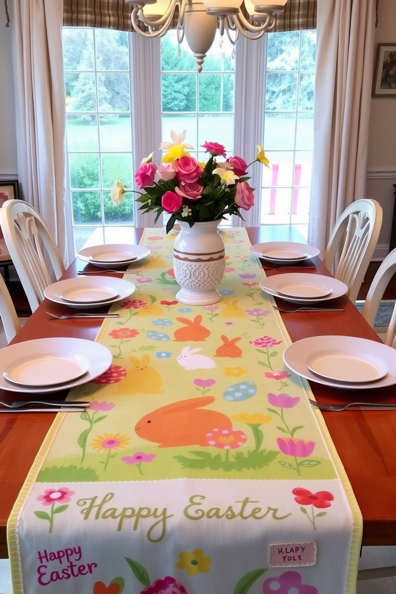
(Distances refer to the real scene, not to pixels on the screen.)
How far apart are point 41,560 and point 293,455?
1.46ft

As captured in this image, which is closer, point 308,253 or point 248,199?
point 248,199

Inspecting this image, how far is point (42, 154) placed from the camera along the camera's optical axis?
3889 mm

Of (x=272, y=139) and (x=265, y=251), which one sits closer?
(x=265, y=251)

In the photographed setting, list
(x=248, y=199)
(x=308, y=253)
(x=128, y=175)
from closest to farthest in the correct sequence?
(x=248, y=199) → (x=308, y=253) → (x=128, y=175)

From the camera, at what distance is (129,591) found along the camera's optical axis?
35.1 inches

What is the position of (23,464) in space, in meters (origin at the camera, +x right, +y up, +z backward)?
(-0.30, -0.29, -1.01)

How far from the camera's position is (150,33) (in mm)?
2084

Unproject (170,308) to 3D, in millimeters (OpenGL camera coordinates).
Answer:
(-82, -35, -1759)

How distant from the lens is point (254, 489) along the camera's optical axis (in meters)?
0.94

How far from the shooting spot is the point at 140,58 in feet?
13.2

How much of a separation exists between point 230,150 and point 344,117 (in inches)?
32.9

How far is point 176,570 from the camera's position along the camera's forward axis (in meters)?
0.89

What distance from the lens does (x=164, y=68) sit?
4.08 m

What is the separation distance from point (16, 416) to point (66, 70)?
3.46m

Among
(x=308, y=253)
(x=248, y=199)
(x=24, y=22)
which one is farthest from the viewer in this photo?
(x=24, y=22)

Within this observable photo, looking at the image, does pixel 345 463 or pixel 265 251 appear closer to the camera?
pixel 345 463

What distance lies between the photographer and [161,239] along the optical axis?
2546mm

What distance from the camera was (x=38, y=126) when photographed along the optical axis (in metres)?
3.84

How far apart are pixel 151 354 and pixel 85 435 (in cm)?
38

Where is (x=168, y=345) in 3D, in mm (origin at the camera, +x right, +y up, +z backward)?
(-75, -124, -1496)

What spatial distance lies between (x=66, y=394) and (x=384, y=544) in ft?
2.26

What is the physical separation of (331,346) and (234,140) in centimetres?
310
